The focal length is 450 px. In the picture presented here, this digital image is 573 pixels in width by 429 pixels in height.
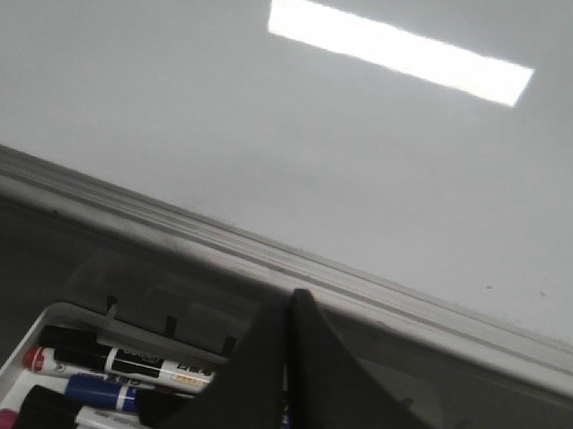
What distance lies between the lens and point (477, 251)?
0.608 feet

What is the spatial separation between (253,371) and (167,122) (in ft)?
0.451

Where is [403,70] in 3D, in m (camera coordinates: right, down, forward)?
(0.050, -0.061, 0.190)

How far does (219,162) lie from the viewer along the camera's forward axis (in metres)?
0.189

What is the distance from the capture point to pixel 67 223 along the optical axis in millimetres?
180

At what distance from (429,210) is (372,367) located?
0.076 m

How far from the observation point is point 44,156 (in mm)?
192

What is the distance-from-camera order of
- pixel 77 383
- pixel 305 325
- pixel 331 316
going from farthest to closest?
pixel 77 383
pixel 331 316
pixel 305 325

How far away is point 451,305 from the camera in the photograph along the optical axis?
0.184 metres

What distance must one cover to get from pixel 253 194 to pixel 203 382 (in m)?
0.157

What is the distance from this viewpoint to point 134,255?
183mm

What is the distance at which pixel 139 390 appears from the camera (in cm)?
28.6

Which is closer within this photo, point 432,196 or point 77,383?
point 432,196

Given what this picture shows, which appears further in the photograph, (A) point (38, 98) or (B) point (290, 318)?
(A) point (38, 98)

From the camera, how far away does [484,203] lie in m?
0.186

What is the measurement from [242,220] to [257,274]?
0.94 inches

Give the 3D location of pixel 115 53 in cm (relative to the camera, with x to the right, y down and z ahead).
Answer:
(-7.3, -6.9, 19.3)

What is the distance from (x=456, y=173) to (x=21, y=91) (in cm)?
18.7

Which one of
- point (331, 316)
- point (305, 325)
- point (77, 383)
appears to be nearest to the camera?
point (305, 325)

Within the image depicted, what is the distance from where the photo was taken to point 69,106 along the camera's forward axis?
19.3 centimetres

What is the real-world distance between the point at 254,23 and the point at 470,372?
169 millimetres

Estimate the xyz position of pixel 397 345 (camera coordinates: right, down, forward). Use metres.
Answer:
(0.044, 0.052, 0.182)
